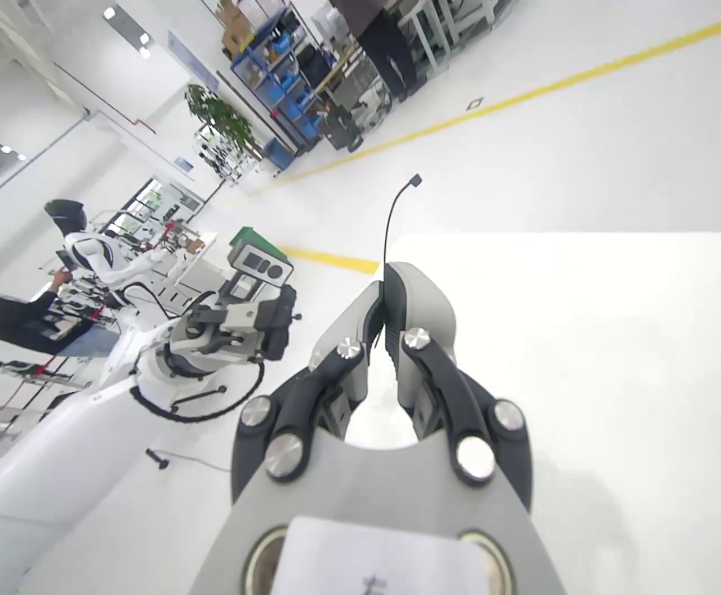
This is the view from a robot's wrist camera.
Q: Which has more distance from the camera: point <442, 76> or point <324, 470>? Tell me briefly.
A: Point <442, 76> is more distant.
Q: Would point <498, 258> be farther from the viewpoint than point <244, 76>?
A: No
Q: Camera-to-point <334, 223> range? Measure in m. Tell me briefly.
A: It's about 2.42 meters away.
